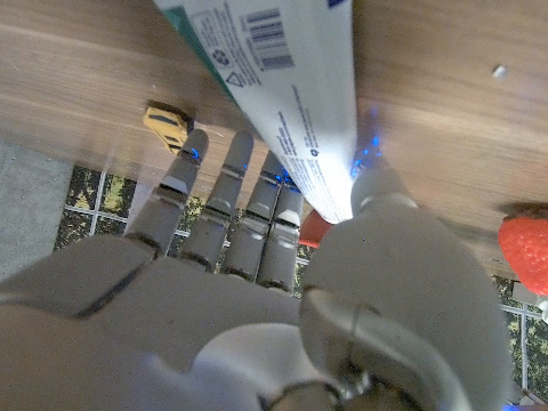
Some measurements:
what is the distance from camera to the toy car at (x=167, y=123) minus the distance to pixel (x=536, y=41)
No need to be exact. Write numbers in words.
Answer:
Ten centimetres.
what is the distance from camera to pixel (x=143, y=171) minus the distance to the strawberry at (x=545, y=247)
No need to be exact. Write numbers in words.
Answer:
Thirty-six centimetres.
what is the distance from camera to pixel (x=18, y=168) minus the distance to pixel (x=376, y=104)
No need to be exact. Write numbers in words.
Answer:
Fifty-seven centimetres.
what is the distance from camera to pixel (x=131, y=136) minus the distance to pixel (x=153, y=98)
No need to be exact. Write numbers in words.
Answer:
Eleven centimetres.
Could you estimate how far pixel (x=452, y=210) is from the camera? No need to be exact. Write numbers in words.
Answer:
Twenty-two centimetres.
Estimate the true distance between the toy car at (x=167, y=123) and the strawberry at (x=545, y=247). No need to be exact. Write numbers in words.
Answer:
Twenty-five centimetres.
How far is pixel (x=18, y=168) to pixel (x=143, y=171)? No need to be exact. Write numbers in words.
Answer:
Forty-four centimetres.
